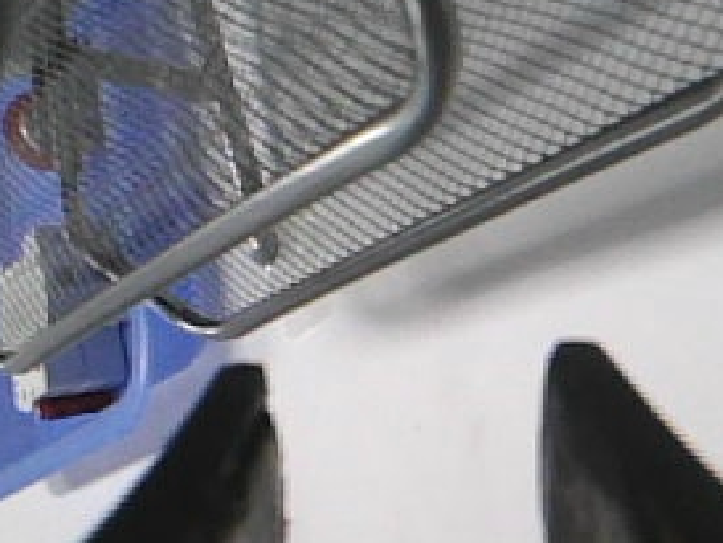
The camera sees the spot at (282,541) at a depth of 4.4 in.
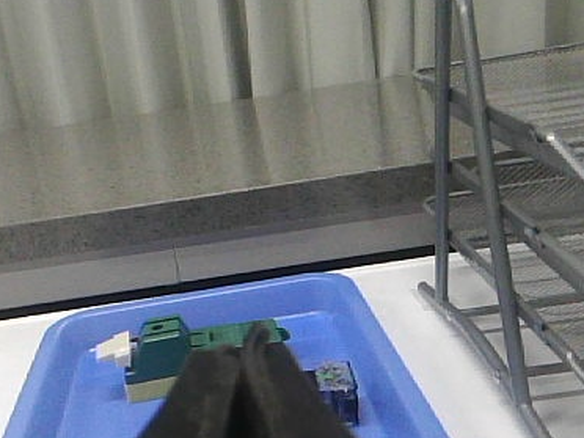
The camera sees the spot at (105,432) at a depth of 20.5 in.
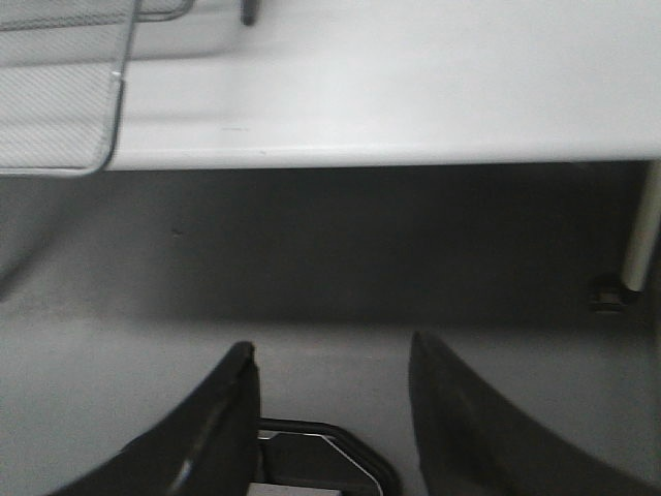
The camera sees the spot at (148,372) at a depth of 44.7 in.
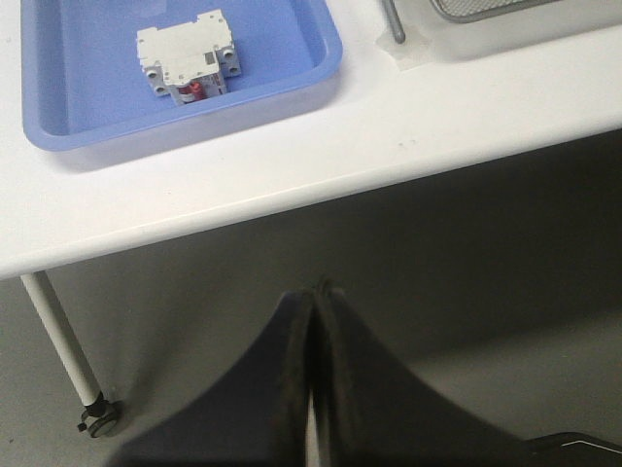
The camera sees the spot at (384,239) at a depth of 45.0 in.
